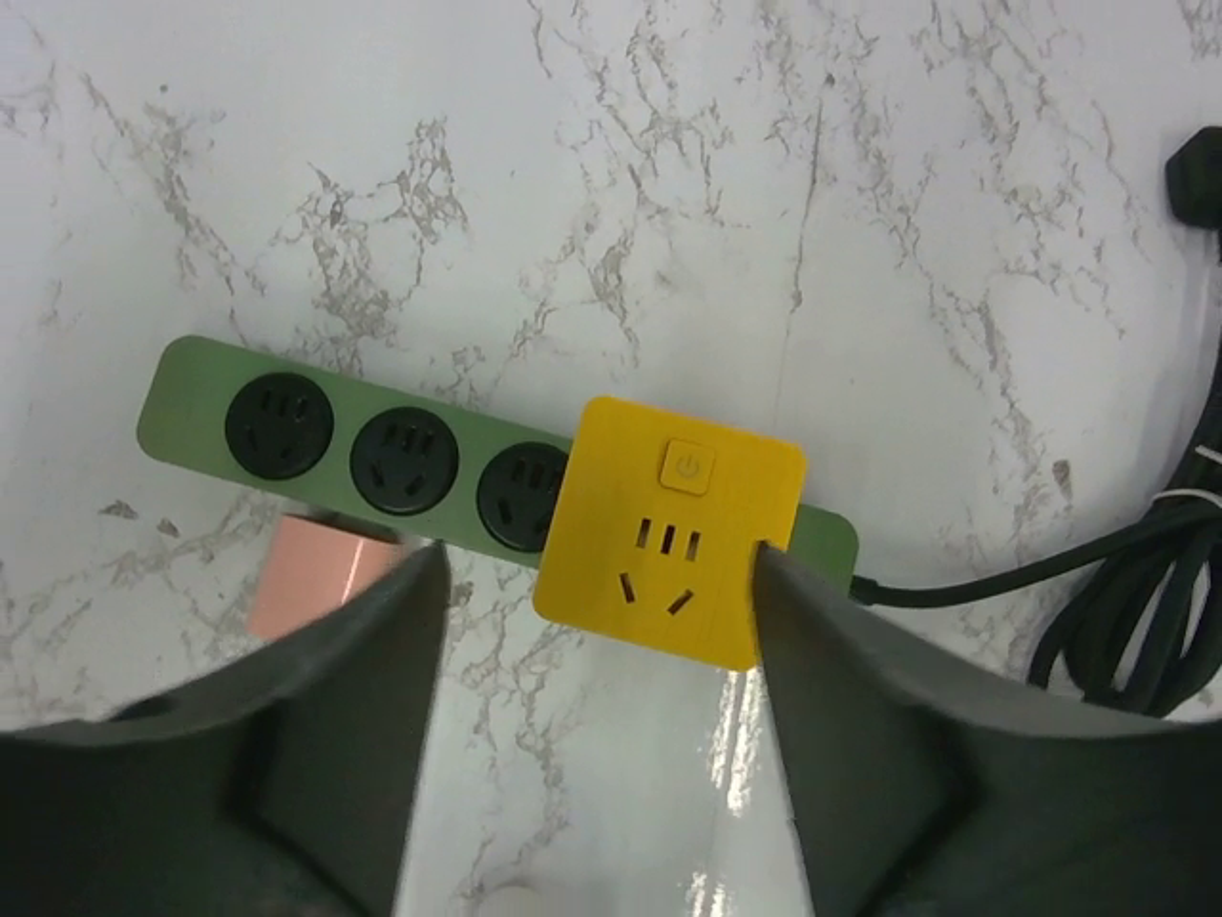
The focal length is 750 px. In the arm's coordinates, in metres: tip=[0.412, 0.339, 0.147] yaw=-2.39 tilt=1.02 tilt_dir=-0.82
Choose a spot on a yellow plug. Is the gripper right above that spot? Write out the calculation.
Yellow plug: pixel (669, 501)
Going straight down, the gripper lands at: (600, 567)
Offset right in the image ≈ 0.017 m
Offset up in the image ≈ 0.017 m
Image right, in the arm's axes = (cos(yaw), sin(yaw)) = (cos(-2.39), sin(-2.39)) = (-0.731, -0.683)
Image up, in the arm's axes = (-sin(yaw), cos(yaw)) = (0.683, -0.731)
Move = offset right × image right + offset up × image up = 0.017 × (-0.731, -0.683) + 0.017 × (0.683, -0.731) = (-0.001, -0.024) m
Goal = tip + move = (0.412, 0.339) + (-0.001, -0.024) = (0.411, 0.315) m
Length of the move = √((-0.001)² + (-0.024)²) = 0.024 m
Lined up (within 0.02 m)? 0.024 ≥ 0.02, so no
